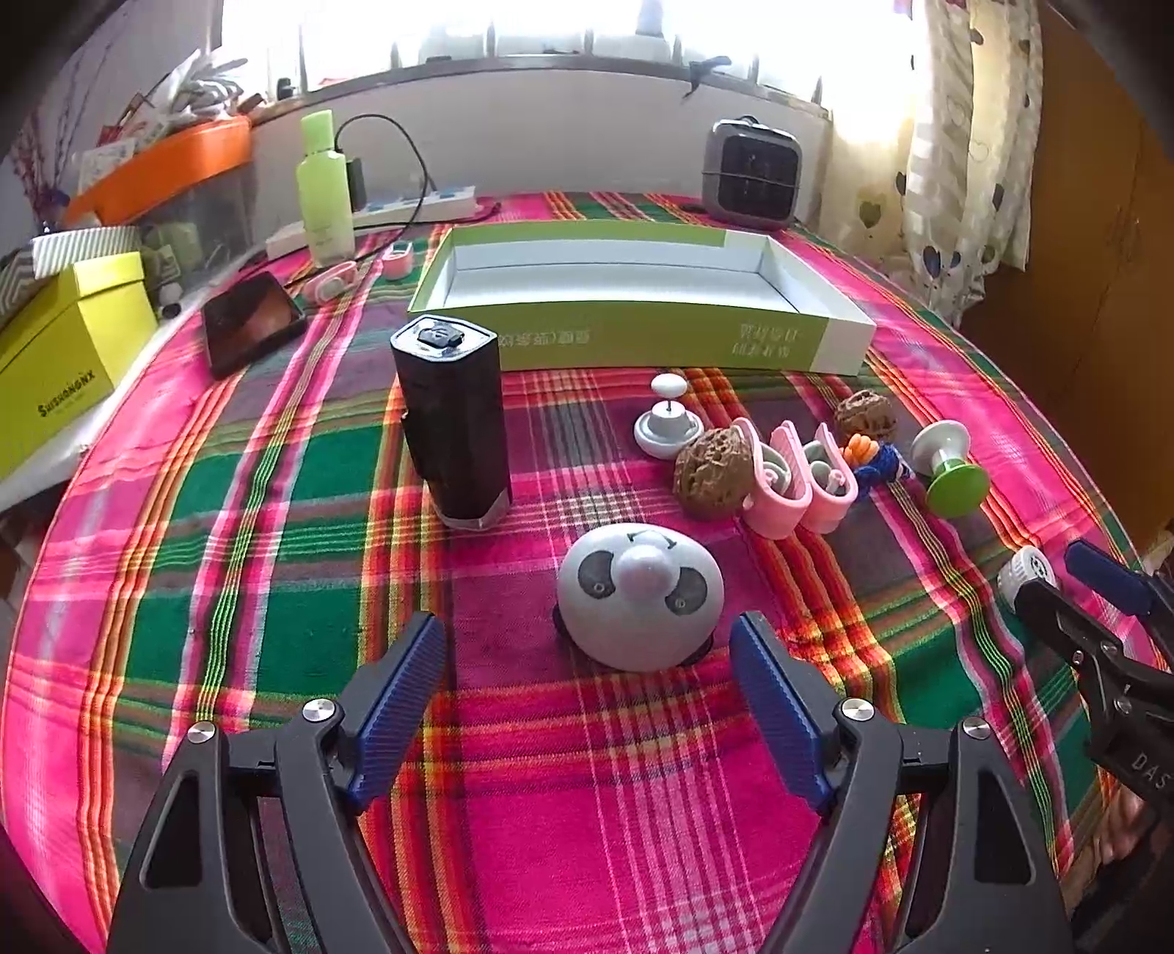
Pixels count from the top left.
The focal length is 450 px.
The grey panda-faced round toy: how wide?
4.4 cm.
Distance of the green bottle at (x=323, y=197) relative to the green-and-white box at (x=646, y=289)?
30.0 cm.
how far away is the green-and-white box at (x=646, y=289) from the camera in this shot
27.4 cm.
